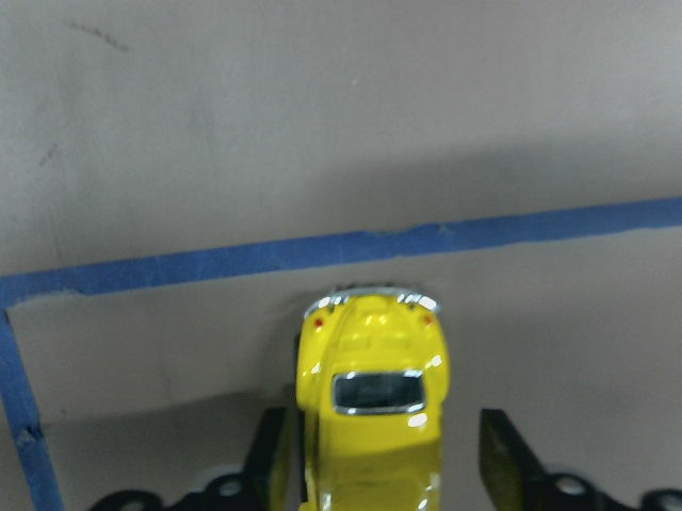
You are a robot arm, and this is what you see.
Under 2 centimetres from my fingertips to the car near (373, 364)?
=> no
